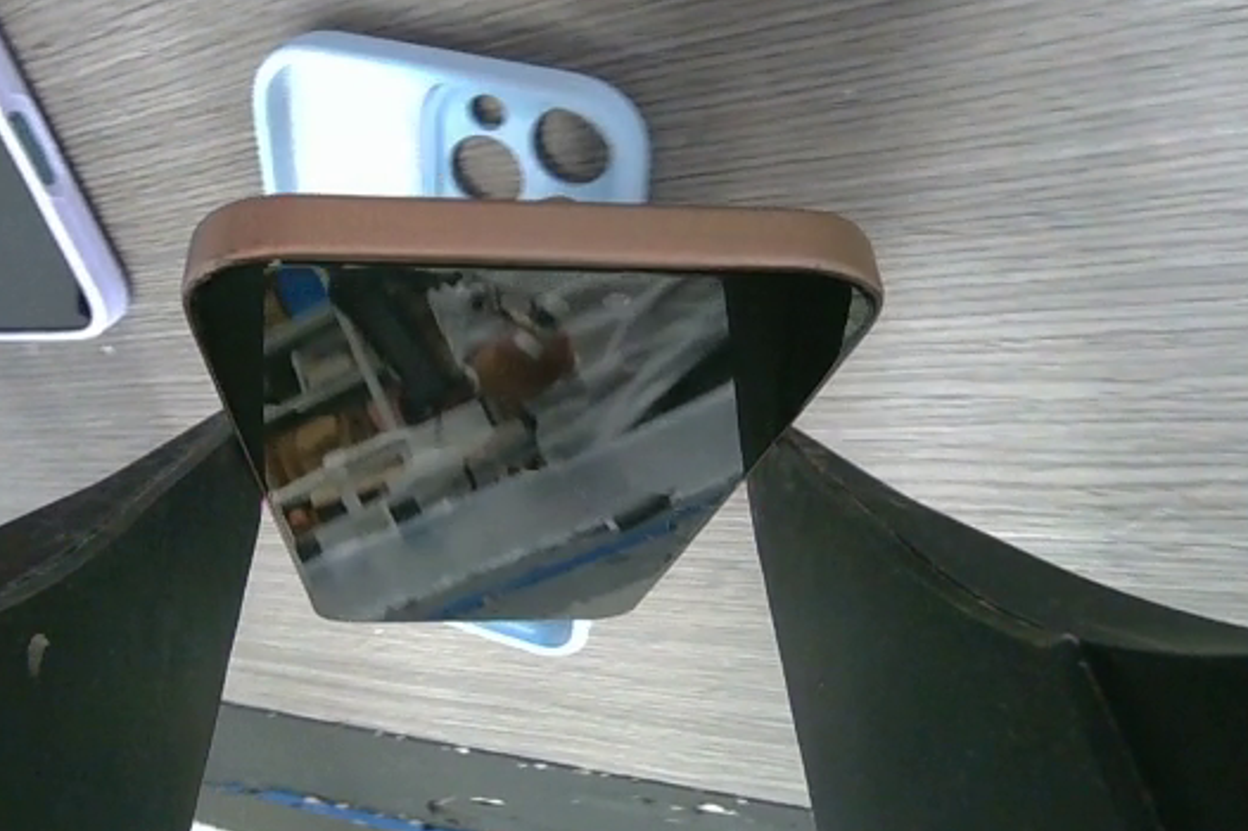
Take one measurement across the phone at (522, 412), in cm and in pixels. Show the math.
Actual size ~ 7.0 cm
Edges: (223, 405), (790, 420)
Size in pixels = sqrt((790 - 223)**2 + (420 - 405)**2) = 567 px
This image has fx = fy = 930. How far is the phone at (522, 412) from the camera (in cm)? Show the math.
Depth = focal length * actual size / size in pixels = 930 * 7.0 / 567 = 11.5 cm
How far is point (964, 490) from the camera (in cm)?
19.4
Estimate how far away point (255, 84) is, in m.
0.188
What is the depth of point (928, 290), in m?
0.172
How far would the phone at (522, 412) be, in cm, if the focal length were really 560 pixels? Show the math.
Depth = focal length * actual size / size in pixels = 560 * 7.0 / 567 = 6.9 cm
